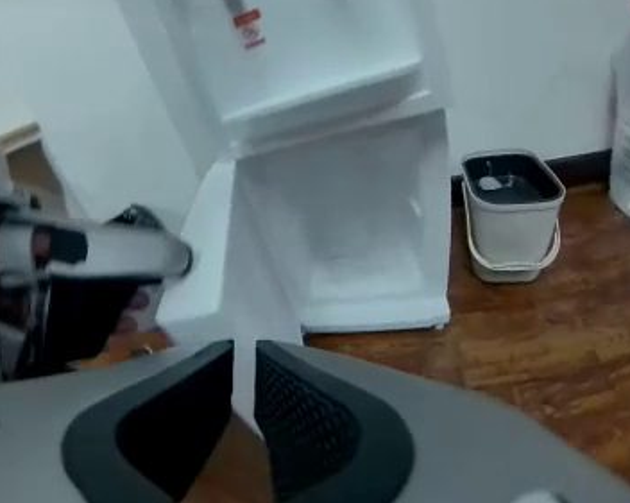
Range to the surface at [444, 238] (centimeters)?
About 41.4cm from the camera.
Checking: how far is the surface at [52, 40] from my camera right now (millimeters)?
Somewhere near 329mm.
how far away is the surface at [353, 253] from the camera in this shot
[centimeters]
Around 45.3cm.
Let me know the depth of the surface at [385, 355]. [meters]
That's 0.479m.
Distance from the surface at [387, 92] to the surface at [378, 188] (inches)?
approx 5.7in
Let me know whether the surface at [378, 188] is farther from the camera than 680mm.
no
